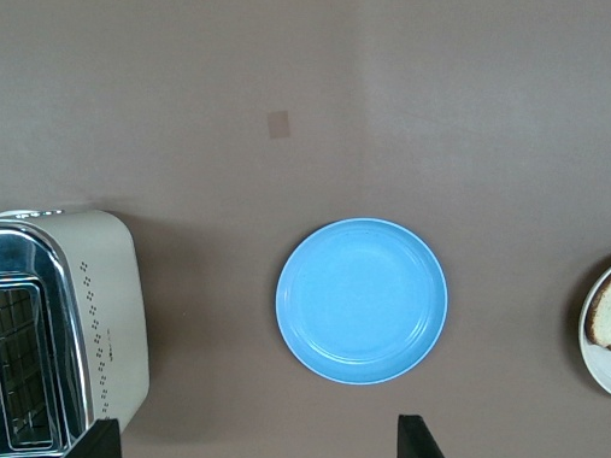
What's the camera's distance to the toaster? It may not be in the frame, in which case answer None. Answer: Around 0.424 metres.
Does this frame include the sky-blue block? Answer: no
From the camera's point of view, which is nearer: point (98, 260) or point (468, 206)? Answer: Point (98, 260).
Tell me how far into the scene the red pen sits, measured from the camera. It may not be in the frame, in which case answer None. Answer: None
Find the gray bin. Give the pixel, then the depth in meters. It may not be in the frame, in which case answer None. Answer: None
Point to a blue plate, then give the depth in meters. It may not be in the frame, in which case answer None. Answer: (360, 301), 0.557 metres
